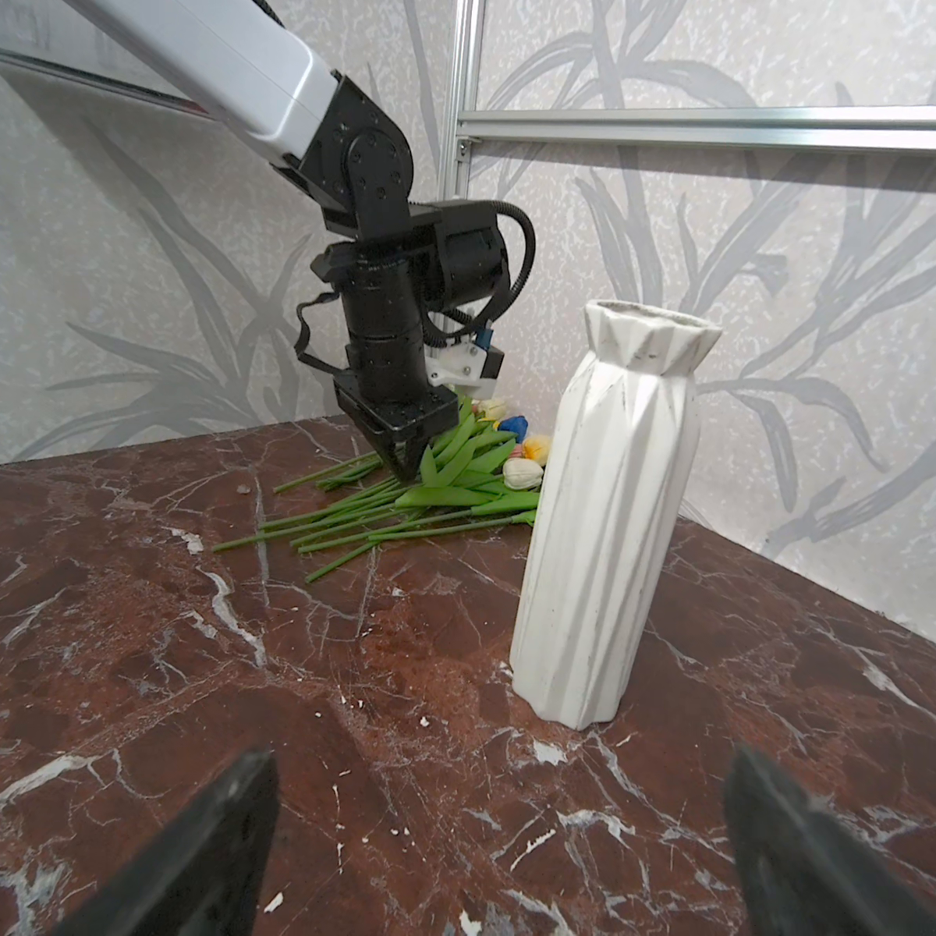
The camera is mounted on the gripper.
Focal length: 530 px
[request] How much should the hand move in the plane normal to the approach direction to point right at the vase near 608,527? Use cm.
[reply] right 6.5 centimeters; down 6.9 centimeters
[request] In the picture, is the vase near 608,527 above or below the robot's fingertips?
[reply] above
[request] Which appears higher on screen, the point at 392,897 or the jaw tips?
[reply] the jaw tips
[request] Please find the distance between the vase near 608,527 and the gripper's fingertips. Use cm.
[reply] 20.7 centimeters
